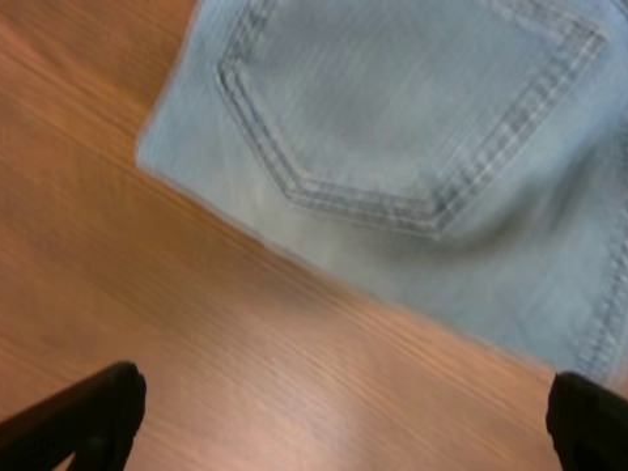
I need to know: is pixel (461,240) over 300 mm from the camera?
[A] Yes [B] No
B
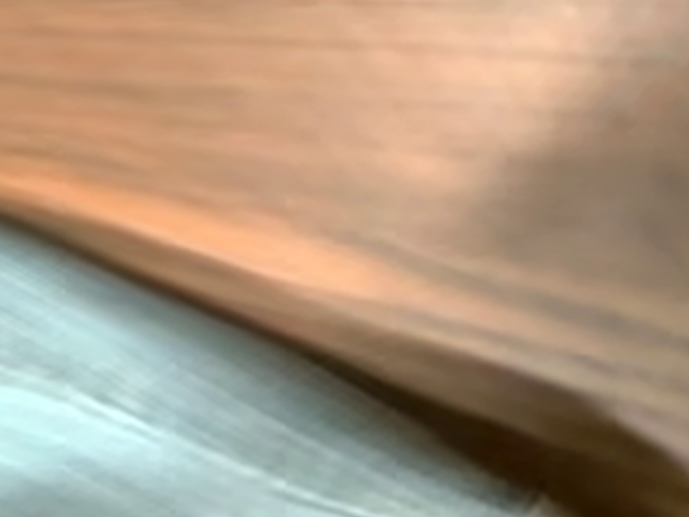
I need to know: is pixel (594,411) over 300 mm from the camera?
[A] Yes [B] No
B
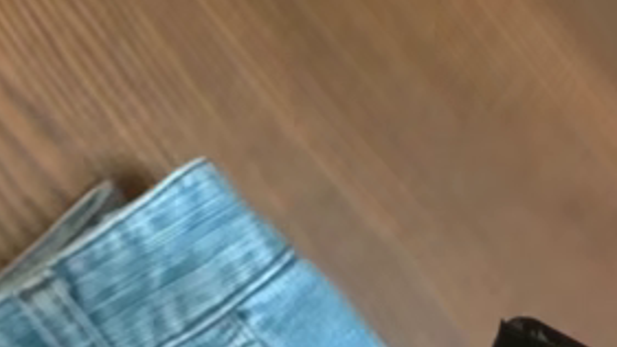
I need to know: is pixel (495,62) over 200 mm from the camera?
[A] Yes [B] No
A
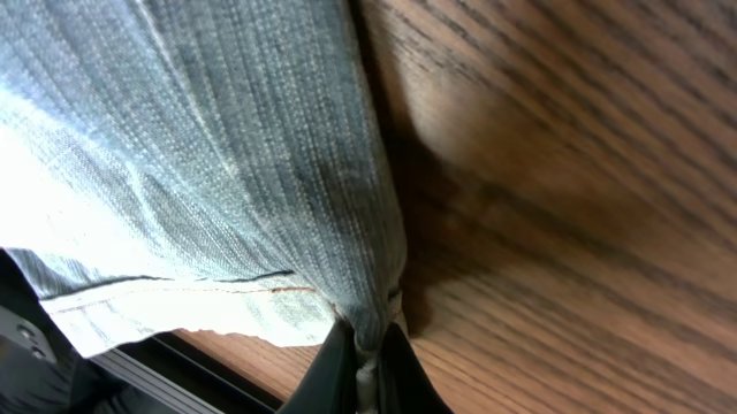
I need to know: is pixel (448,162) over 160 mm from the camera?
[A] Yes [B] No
B
